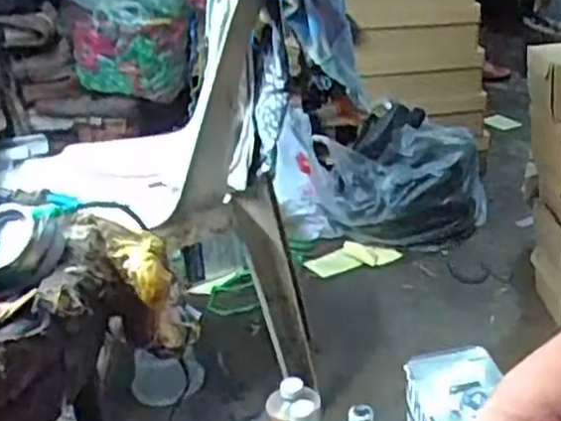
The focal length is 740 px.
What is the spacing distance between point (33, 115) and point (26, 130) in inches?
1.68

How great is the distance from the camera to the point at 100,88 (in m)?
1.79

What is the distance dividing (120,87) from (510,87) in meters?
1.50

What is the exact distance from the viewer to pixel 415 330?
56.20 inches

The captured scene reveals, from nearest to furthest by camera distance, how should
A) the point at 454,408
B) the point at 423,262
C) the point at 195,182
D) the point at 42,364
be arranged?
the point at 42,364 < the point at 454,408 < the point at 195,182 < the point at 423,262

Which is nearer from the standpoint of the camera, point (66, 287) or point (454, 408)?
point (66, 287)

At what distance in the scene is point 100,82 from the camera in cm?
177.5

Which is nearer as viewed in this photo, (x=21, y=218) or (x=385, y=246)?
(x=21, y=218)

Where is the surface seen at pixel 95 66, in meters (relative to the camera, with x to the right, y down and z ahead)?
(-0.413, -0.329, 1.755)

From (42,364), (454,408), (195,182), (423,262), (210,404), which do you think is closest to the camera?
(42,364)

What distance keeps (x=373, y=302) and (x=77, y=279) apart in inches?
40.63

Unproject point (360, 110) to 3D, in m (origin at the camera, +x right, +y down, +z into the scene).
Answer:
(0.116, -0.144, 1.064)

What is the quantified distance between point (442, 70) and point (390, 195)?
46.0cm

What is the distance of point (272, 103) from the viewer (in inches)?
39.91

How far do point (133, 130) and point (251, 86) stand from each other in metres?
0.89

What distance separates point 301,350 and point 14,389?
72.6 cm

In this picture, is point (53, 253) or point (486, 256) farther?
point (486, 256)

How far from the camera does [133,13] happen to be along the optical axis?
1723 mm

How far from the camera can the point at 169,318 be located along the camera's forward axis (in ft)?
1.91

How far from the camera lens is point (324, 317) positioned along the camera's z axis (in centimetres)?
142.5

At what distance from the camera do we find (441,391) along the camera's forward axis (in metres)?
0.87

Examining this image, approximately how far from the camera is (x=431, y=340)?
1.42 m

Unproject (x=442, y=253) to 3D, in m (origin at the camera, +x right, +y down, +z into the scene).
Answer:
(0.361, 0.097, 1.634)
